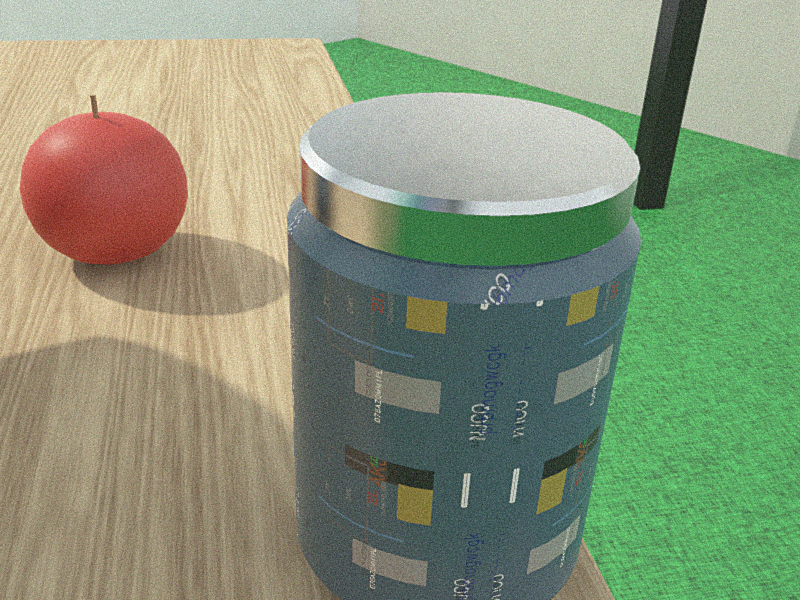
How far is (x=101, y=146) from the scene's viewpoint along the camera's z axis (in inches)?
14.23

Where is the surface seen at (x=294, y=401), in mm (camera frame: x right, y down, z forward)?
(-28, 26, 220)

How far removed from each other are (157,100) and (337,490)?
48.9cm

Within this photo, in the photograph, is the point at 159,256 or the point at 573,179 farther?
the point at 159,256

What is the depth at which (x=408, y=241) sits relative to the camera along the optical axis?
0.17m

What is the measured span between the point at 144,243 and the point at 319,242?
21.8 centimetres

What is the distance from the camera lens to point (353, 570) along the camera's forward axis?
0.715 ft

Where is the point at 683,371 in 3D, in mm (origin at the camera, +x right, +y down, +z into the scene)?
(601, 152, 1789)

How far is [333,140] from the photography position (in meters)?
0.19

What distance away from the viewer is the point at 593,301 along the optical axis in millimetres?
180

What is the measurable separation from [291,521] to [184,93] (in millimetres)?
464

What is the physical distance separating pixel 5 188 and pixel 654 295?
1813 mm

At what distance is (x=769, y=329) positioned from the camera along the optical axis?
1.95 m

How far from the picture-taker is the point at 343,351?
0.19 m

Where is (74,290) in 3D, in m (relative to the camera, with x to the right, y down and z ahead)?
(-0.146, -0.004, 0.378)

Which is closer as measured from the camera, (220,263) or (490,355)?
(490,355)

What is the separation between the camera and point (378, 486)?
199 millimetres

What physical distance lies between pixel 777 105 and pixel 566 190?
10.352 feet

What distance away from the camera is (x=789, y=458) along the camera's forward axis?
1.55m

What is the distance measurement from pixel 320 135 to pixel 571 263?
65 millimetres

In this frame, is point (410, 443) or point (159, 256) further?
point (159, 256)
